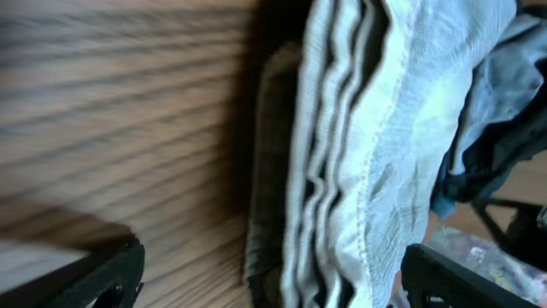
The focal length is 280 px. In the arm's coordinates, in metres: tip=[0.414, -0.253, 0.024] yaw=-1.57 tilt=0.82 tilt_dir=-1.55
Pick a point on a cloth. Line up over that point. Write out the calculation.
Cloth: pixel (397, 122)
Spot straight below the gripper: (211, 210)
Gap right in the image ≈ 0.101 m
Gap up in the image ≈ 0.022 m
Image right, in the arm's axes = (cos(yaw), sin(yaw)) = (cos(-1.57), sin(-1.57)) = (0.001, -1.000)
Image up, in the arm's axes = (-sin(yaw), cos(yaw)) = (1.000, 0.001)
Move = gap right × image right + gap up × image up = 0.101 × (0.001, -1.000) + 0.022 × (1.000, 0.001) = (0.022, -0.101) m
Target = tip + move = (0.414, -0.253) + (0.022, -0.101) = (0.436, -0.354) m
Distance to move = √(0.022² + (-0.101)²) = 0.103 m
Lined up before moving (within 0.02 m)? 0.103 ≥ 0.02, so no
